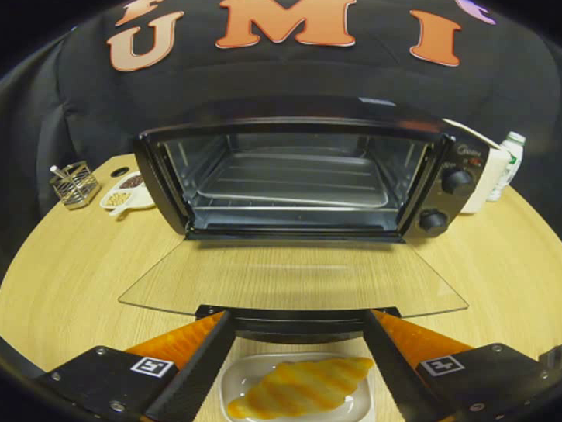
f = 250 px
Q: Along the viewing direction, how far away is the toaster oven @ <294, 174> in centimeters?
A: About 35.6 centimetres.
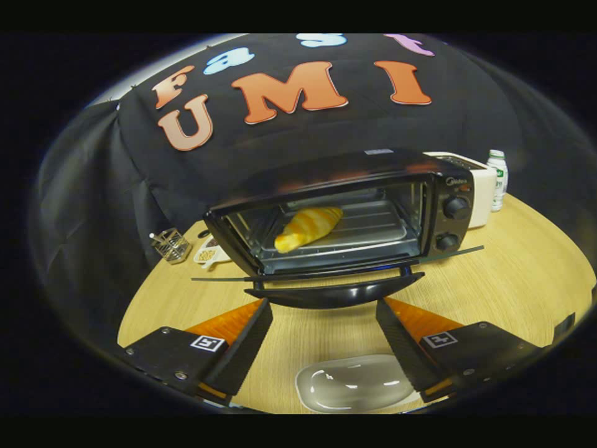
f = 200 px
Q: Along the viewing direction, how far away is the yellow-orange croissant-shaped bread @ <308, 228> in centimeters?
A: About 31.9 centimetres.
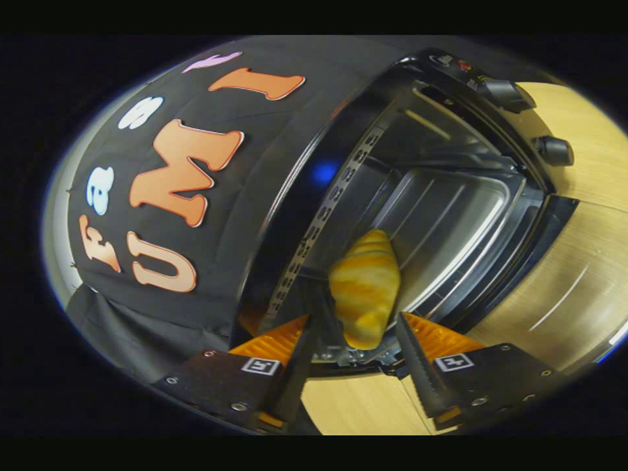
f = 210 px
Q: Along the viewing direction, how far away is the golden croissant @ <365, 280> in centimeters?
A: About 17.3 centimetres.
